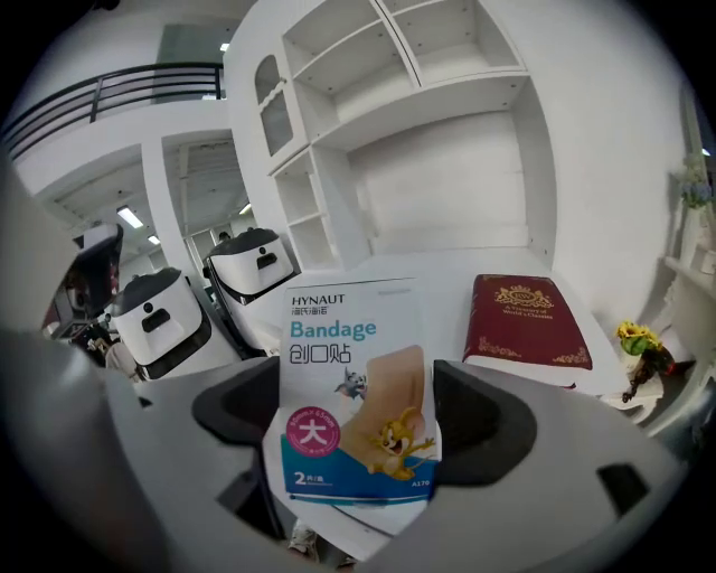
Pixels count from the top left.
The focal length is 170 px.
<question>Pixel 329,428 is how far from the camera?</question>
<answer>~2.4 inches.</answer>
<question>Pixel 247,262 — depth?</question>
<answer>~38.8 inches.</answer>
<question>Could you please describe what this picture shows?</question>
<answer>A gripper with dark fingertips is holding a Hynaut bandage packet with cartoon characters on it, in front of a white shelving unit with a dark red book, while white-and-black machines stand to the left and flowers are on the right.</answer>
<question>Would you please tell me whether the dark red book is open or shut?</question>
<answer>The dark red book is shut.</answer>
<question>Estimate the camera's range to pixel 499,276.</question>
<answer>~11.1 inches.</answer>
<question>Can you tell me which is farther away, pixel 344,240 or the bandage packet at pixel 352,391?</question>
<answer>Pixel 344,240.</answer>
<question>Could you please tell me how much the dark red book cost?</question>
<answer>I'm sorry, but the photo can't tell me what the book cost.</answer>
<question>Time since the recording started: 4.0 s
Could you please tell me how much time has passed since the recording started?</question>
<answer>4.0 s have passed since the recording started.</answer>
